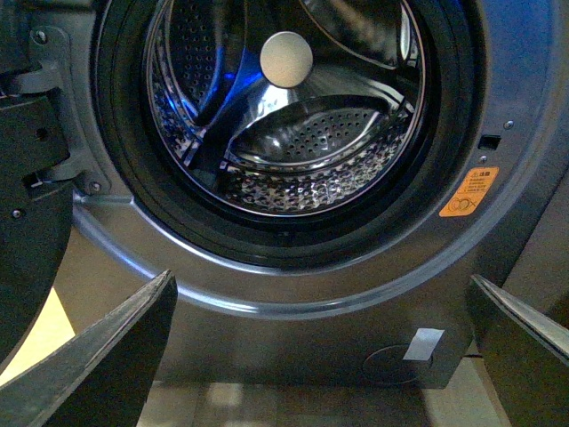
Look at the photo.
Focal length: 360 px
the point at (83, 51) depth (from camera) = 320 millimeters
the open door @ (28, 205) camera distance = 333 millimeters
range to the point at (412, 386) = 629 millimeters
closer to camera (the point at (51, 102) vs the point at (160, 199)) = the point at (51, 102)
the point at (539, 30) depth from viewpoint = 293 millimeters
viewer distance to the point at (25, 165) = 320 millimeters
